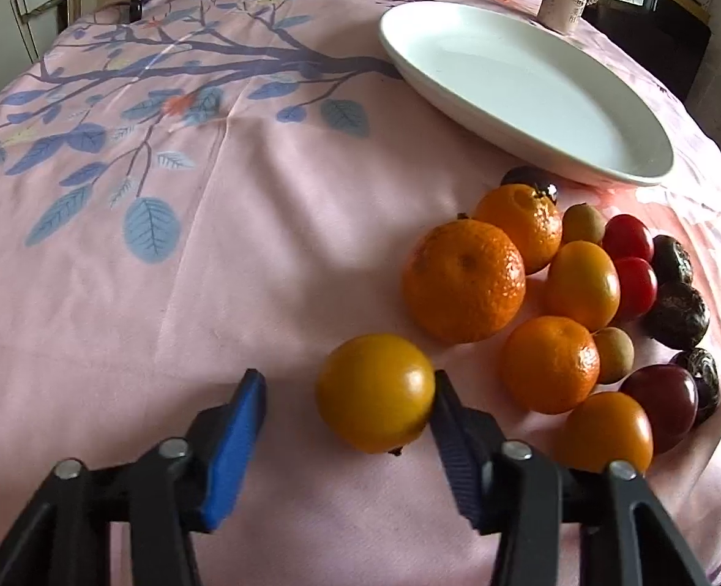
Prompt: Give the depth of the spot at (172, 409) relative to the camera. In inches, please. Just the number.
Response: 4.5

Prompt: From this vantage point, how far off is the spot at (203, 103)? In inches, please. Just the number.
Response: 8.0

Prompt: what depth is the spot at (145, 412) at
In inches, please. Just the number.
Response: 4.4

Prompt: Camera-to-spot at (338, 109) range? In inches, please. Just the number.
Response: 8.2

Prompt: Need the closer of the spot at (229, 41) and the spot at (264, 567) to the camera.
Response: spot at (264, 567)

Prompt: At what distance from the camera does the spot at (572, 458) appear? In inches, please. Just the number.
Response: 4.1

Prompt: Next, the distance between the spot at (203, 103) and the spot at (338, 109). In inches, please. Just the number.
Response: 3.4

